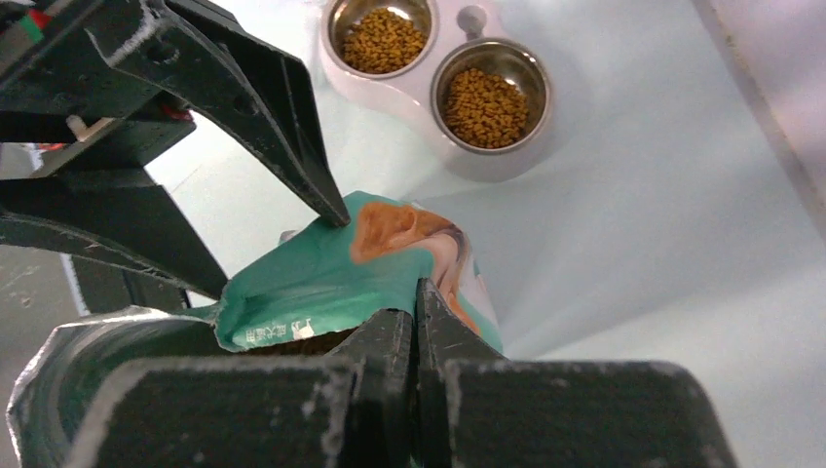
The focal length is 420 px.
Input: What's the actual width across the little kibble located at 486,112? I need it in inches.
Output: Something like 3.7 in.
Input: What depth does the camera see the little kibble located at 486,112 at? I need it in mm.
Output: I'd say 472 mm.
